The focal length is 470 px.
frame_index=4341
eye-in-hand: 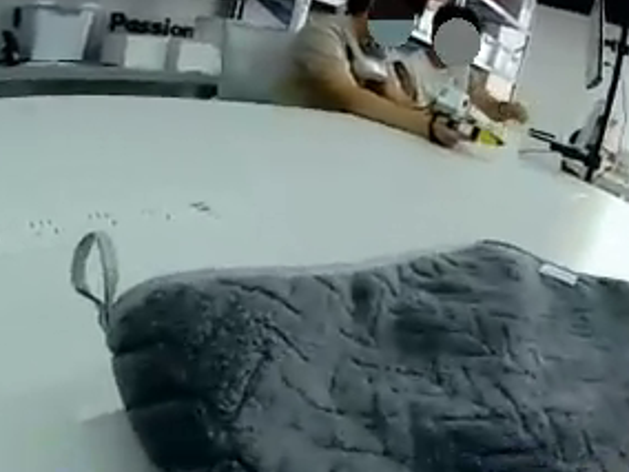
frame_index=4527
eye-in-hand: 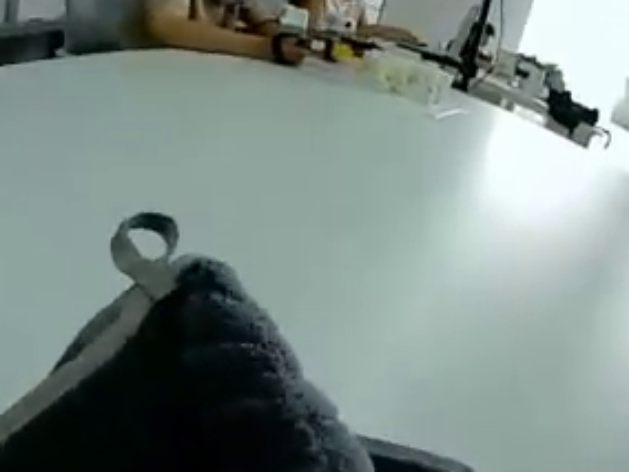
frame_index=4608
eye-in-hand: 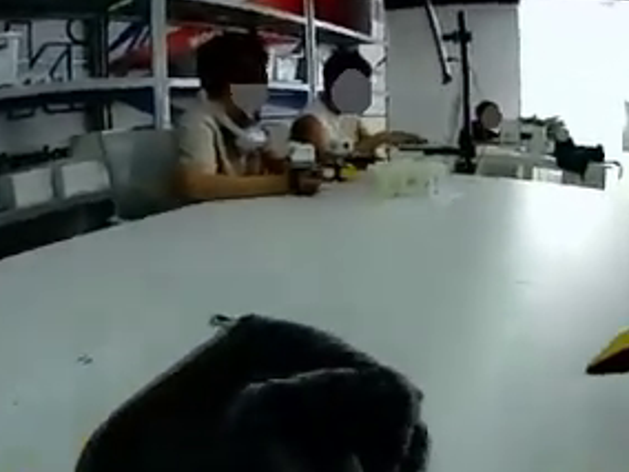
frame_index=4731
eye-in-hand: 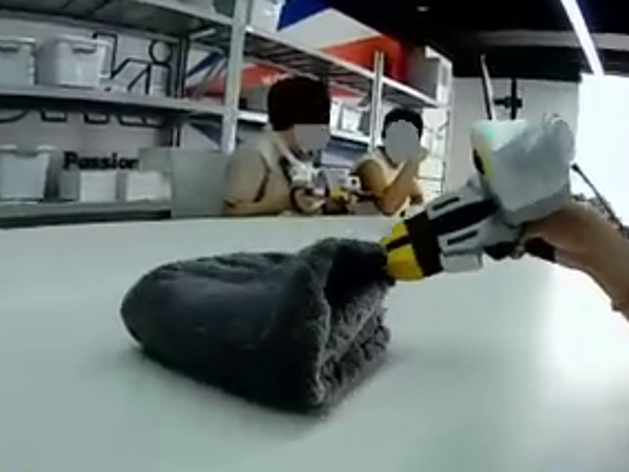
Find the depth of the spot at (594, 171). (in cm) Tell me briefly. It's about 521.7 centimeters away.
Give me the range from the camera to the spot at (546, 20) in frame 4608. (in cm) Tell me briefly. Estimated at 504.4 centimeters.
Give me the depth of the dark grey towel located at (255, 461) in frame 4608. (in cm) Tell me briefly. Estimated at 18.4 centimeters.
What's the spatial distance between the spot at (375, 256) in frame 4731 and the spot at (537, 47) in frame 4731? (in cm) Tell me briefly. roughly 652.9 centimeters
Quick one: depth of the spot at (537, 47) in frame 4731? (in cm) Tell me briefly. Roughly 555.2 centimeters from the viewpoint.
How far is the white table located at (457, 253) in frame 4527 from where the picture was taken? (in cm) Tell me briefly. Somewhere near 41.4 centimeters.
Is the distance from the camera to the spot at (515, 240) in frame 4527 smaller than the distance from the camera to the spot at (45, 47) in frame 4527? yes
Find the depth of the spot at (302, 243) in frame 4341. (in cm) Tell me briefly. 35.1 centimeters or so.
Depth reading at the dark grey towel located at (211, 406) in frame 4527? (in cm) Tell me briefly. It's about 9.6 centimeters away.
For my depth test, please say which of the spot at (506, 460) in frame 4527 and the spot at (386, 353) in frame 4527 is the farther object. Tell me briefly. It would be the spot at (386, 353) in frame 4527.
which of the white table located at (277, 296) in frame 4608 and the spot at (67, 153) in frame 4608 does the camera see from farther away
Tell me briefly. It would be the spot at (67, 153) in frame 4608.
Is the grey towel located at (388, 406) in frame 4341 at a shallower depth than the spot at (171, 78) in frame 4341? yes
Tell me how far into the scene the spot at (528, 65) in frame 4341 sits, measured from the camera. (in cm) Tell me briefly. I'd say 548.6 centimeters.
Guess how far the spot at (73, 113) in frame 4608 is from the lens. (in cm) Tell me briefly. Approximately 265.1 centimeters.
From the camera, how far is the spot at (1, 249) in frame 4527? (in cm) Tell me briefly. Roughly 26.6 centimeters from the viewpoint.
